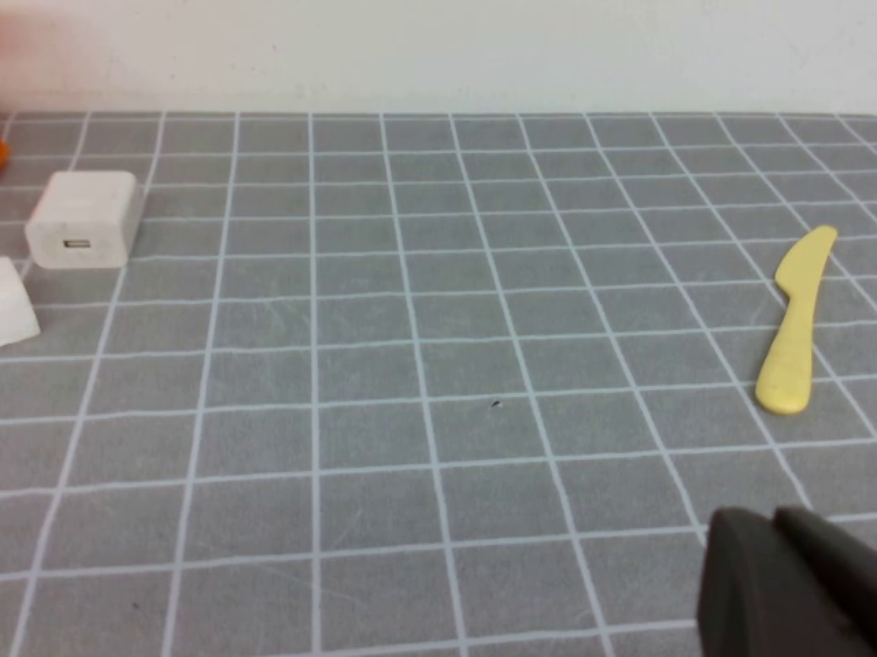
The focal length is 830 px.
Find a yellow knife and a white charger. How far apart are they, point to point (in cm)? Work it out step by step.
Yellow knife: pixel (787, 370), depth ≈ 41.0 cm
White charger: pixel (84, 222), depth ≈ 42.5 cm
Gap across the image ≈ 35.8 cm
Depth gap = 42.5 - 41.0 = 1.5 cm
Total distance = √(gap across the image² + depth gap²) = √(35.8² + 1.5²) = 35.8 cm
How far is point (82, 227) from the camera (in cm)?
42.6
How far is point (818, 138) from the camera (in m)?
0.62
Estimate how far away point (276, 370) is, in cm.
38.9
